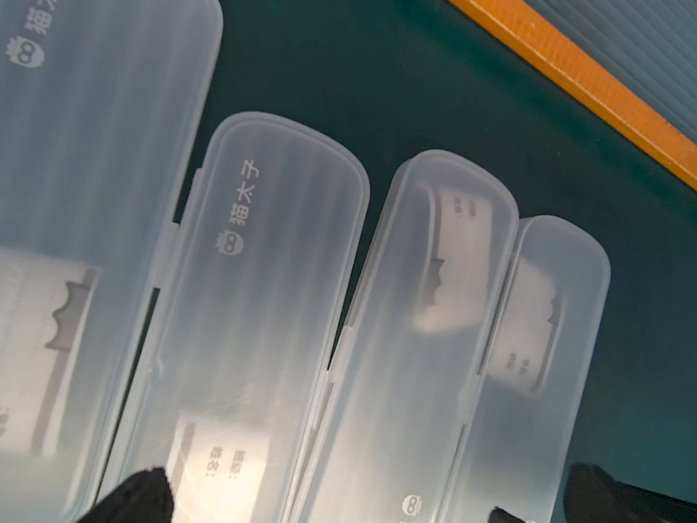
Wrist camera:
To open up the sideways distance to the logo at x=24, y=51, should the arm shift right or left as seen by the wrist camera?
Options: left | right
Answer: right
Which gripper side, right or left, should face the logo for a sideways push, as the camera sees it?
Options: right | left
Answer: left
